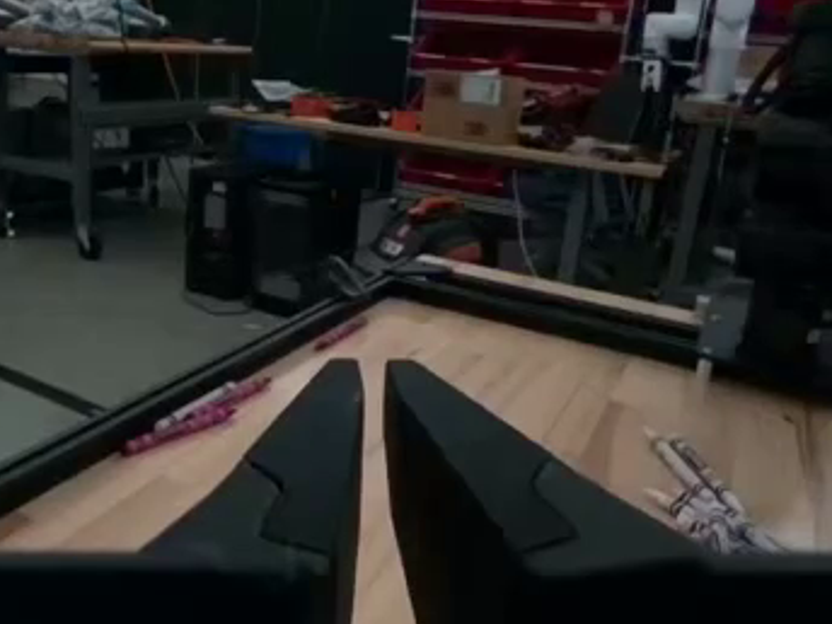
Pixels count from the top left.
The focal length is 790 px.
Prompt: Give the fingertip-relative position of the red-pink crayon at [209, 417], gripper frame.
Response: 84 millimetres to the left, 227 millimetres down, 372 millimetres forward

